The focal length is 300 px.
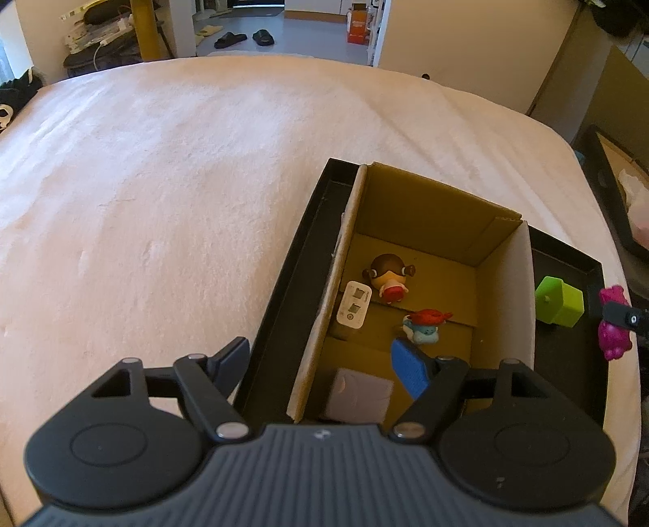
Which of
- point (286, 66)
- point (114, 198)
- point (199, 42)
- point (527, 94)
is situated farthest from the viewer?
point (199, 42)

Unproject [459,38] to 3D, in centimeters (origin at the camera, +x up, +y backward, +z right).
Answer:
(115.2, -104.3, 68.3)

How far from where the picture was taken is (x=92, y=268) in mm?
270

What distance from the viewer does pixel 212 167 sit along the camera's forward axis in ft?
1.160

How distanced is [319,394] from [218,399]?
177 millimetres

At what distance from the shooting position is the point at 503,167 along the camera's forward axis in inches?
16.44

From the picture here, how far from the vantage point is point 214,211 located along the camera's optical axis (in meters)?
0.316

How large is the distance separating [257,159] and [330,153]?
97 mm

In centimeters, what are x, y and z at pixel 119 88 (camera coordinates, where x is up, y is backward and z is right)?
(41.9, -47.9, -46.5)

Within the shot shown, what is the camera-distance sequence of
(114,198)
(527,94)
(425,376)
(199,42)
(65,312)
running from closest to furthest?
1. (425,376)
2. (65,312)
3. (114,198)
4. (527,94)
5. (199,42)

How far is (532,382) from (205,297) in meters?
0.262

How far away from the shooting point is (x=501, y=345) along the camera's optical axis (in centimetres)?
20.8

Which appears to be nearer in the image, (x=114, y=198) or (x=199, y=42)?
(x=114, y=198)

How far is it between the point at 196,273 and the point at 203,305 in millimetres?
35

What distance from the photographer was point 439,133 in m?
0.440

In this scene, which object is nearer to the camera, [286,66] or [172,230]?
[172,230]

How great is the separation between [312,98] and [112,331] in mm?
454

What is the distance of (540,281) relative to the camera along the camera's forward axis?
1.006 feet

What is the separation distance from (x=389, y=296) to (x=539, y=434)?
204 millimetres

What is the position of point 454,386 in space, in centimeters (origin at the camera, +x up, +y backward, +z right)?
(-3.4, -7.8, 3.9)

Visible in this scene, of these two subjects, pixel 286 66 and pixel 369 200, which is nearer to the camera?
pixel 369 200

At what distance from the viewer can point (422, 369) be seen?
0.334 feet

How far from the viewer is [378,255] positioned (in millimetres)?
293
